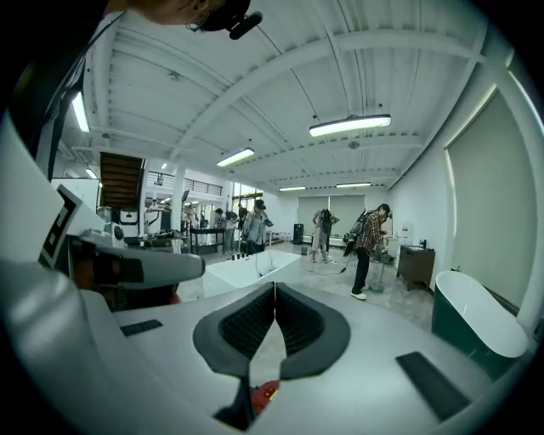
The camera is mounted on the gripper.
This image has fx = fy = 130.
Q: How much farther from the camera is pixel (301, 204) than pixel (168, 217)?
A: Pixel (301, 204) is farther by 2.79 m.
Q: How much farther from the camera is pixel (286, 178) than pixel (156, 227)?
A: Pixel (286, 178) is farther by 2.17 m.
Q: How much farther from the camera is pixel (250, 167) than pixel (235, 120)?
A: Pixel (250, 167) is farther by 1.79 m.
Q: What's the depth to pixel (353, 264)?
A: 3.37 m or so.
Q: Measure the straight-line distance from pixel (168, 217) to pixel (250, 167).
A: ~2.91 m
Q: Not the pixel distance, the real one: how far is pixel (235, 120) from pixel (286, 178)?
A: I'd say 3.45 m.
